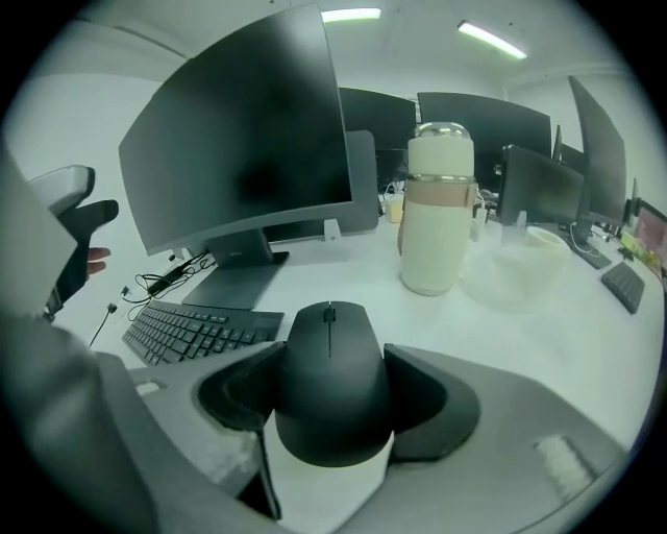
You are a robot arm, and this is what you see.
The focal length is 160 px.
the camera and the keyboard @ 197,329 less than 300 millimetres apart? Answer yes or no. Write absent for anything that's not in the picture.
Yes

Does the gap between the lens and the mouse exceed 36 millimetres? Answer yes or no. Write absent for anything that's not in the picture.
Yes

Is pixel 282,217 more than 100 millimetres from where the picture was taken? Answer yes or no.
Yes

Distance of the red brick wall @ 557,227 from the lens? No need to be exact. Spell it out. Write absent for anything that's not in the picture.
absent

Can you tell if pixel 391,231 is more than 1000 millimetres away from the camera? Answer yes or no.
No

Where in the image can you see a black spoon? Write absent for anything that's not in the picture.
absent

